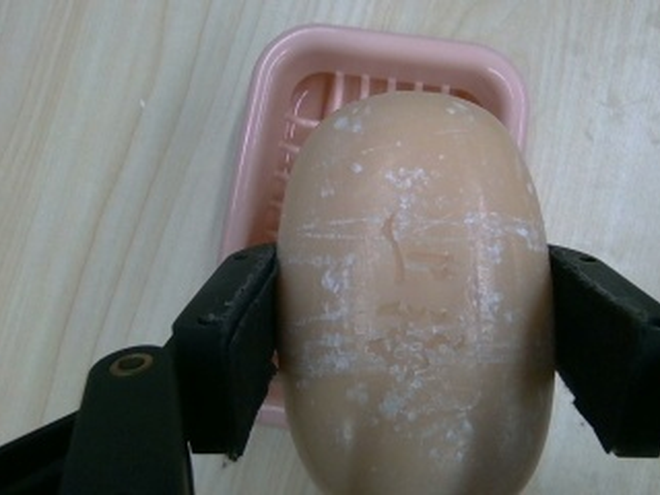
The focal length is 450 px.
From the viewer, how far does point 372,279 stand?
7.6 centimetres

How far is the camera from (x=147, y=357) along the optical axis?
0.230 feet

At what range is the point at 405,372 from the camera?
73 mm

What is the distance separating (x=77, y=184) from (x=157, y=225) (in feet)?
0.12

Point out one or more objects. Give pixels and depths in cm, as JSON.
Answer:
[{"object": "soap dish", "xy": [250, 155], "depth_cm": 14.1}, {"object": "soap bar", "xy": [411, 300], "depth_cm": 7.5}]

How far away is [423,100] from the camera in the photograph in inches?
3.45

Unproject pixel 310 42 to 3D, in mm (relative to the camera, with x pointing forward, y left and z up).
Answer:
(143, 6, 65)

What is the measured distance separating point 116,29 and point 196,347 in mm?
164

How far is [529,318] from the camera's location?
0.08m

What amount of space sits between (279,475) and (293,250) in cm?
11.3

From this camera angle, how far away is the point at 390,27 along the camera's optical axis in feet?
0.55

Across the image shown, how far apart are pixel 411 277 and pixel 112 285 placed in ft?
0.46

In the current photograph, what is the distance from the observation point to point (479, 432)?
7.3cm

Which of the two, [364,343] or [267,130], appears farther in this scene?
[267,130]

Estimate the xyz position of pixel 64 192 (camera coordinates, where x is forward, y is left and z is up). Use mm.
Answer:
(182, 102, 21)

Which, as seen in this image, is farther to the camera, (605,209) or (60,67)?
(60,67)

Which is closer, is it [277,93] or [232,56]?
[277,93]

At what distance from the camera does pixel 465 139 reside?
8.2 centimetres
